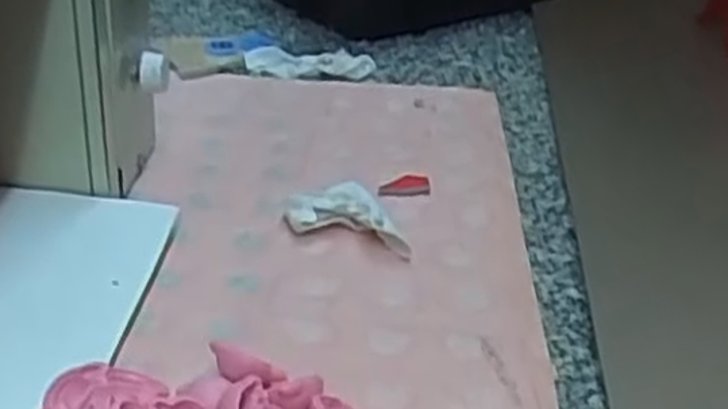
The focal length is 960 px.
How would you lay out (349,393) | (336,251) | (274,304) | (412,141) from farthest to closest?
(412,141)
(336,251)
(274,304)
(349,393)

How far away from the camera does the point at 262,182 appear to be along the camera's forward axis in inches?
25.82

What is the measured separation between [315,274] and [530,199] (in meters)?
0.175

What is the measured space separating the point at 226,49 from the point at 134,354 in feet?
1.414

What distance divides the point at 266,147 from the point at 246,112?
5.8cm

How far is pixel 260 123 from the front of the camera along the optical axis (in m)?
0.728

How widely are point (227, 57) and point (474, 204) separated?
1.059ft

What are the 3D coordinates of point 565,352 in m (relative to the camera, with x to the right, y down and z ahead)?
(0.105, 0.077, 0.503)

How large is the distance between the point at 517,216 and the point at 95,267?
0.894 feet

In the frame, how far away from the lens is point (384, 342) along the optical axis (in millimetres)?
498

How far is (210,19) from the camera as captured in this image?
1.035 m

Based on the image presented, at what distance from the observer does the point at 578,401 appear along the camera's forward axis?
469 mm

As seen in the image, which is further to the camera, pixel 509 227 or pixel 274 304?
pixel 509 227

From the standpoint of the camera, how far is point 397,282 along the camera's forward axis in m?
0.550

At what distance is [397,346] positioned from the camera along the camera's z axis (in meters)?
0.496

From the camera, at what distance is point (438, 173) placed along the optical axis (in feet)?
2.188

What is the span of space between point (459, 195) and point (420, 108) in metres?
0.149

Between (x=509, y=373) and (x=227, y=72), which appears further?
(x=227, y=72)

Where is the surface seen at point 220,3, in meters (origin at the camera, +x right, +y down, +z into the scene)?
(-0.155, -0.217, 1.039)

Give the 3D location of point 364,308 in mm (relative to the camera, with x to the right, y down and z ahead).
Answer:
(0, 57, 523)

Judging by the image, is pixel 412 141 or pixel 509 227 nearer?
pixel 509 227

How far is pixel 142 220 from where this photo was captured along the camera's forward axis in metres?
0.569

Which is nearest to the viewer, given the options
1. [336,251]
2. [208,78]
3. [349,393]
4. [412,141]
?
[349,393]
